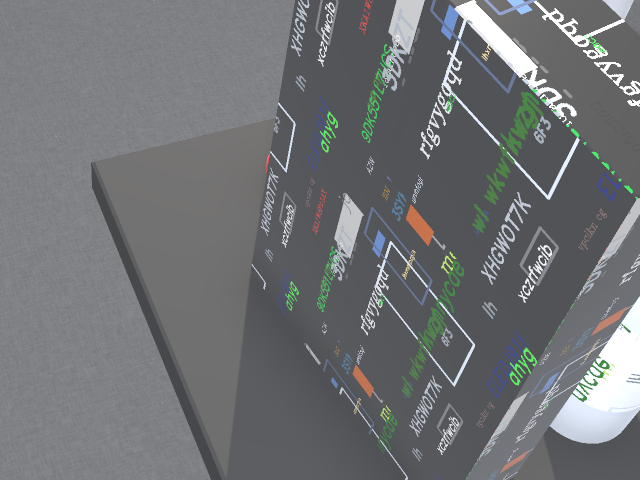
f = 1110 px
### How far away does the spot at pixel (x=309, y=151) sit from the point where this was shot in centimetres? Number only.
54.6

### How far away does the spot at pixel (x=359, y=271) sit from the point where this was shot in centimetres? Number only.
55.2

### How far away does the spot at pixel (x=467, y=411) sit from the point where this was shot in centimetres? Number only.
51.6

